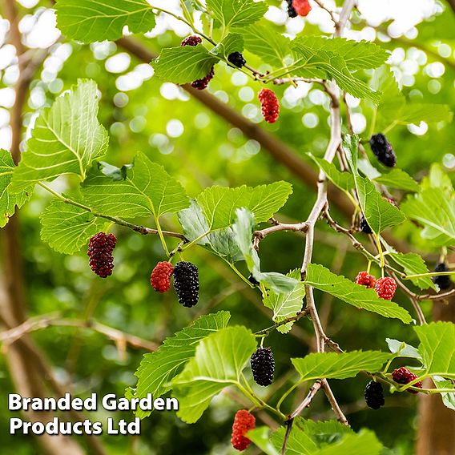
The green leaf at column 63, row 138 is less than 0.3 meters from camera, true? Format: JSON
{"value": false}

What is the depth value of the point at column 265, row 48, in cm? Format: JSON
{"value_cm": 71.8}

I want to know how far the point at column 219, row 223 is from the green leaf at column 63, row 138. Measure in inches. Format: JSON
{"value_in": 4.5}

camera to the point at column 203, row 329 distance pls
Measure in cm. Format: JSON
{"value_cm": 59.3}

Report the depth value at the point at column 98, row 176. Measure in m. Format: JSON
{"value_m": 0.552}

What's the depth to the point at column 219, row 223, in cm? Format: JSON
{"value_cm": 59.3}

